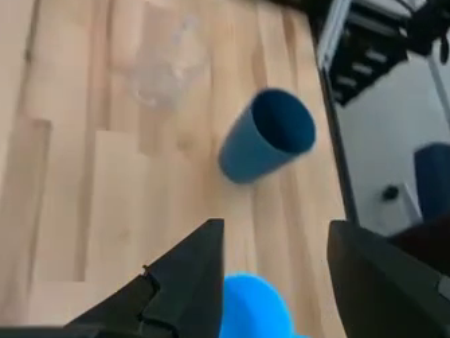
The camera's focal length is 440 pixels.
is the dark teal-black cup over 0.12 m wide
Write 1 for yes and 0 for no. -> 0
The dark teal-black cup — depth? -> 0.462 m
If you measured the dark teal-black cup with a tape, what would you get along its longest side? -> 0.116 m
